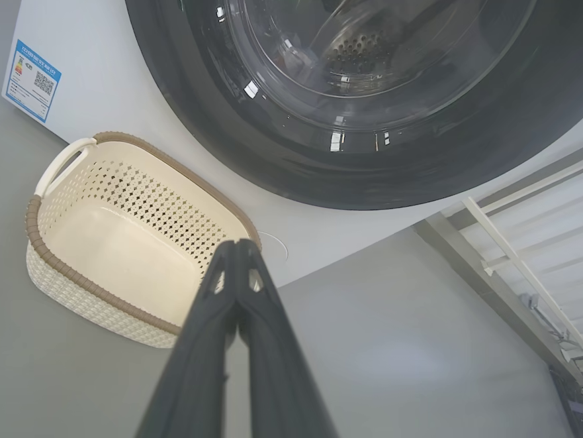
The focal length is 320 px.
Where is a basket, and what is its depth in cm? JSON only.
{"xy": [129, 221], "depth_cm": 53.8}
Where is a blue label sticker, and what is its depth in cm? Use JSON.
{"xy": [35, 77], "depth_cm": 43.5}
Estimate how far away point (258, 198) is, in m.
0.509
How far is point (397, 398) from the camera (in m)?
0.718
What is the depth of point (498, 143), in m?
0.316
